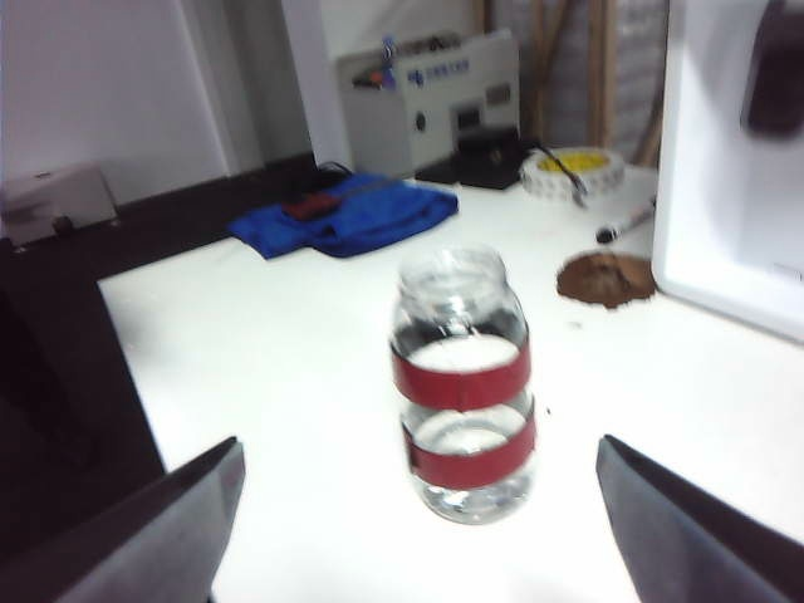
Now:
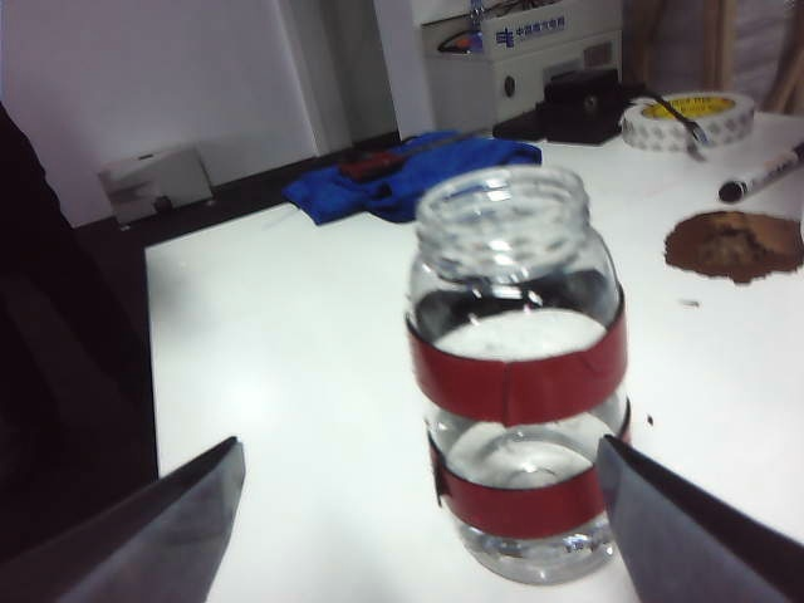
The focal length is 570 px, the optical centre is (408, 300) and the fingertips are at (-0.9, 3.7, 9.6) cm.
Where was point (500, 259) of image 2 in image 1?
[451, 304]
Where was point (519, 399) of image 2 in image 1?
[468, 397]
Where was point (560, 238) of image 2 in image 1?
[489, 291]
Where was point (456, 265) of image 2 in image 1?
[423, 309]
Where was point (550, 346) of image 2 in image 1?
[487, 361]
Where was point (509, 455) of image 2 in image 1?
[457, 435]
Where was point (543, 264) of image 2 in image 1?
[479, 307]
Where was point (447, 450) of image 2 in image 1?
[416, 433]
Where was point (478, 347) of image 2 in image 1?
[440, 362]
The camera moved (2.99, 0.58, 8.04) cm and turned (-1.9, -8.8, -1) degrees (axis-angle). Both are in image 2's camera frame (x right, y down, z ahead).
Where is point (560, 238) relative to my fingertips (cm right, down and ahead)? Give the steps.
In image 1: (489, 291)
Lens distortion: small
Corrected for the turn = (489, 291) rotated by (1.9, 8.8, 1) degrees = (582, 274)
Parallax in y = 274 - 238 = 36 px
Pixels from centre = 274 - 300 = -26 px
Depth = (focal length * move down - pixels from centre * move ahead) / parallax = (570 * 0.58 - (-26) * 8.04) / 36 = (330.6 - (-209.04)) / 36 = 539.64 / 36 = 15.0 cm
Right of the camera = (x - centre x) * depth / focal length = (560 - 408) * 15.0 / 570 = 4.0 cm
Down from the camera = (y - centre y) * depth / focal length = (238 - 300) * 15.0 / 570 = -1.6 cm
Offset = (right, down, depth) - fingertips = (4.0, -1.6, 15.0) - (-0.9, 3.7, 9.6) = (4.9, -5.3, 5.4) cm
Between the fingers? no
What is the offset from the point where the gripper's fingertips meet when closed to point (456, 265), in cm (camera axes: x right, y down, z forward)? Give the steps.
In image 1: (423, 309)
Lens distortion: small
Corrected for the turn = (423, 309) rotated by (1.9, 8.8, 1) degrees = (512, 291)
Parallax in x = 512 - 456 = 56 px
Pixels from centre = 512 - 408 = 104 px
Depth = (focal length * move right - pixels from centre * move ahead) / parallax = (570 * 2.99 - 104 * 8.04) / 56 = (1704.3 - 836.16) / 56 = 868.14 / 56 = 15.5 cm
Right of the camera = (x - centre x) * depth / focal length = (456 - 408) * 15.5 / 570 = 1.3 cm
Down from the camera = (y - centre y) * depth / focal length = (265 - 300) * 15.5 / 570 = -1.0 cm
Offset = (right, down, depth) - fingertips = (1.3, -1.0, 15.5) - (-0.9, 3.7, 9.6) = (2.2, -4.7, 5.9) cm
Between the fingers? no
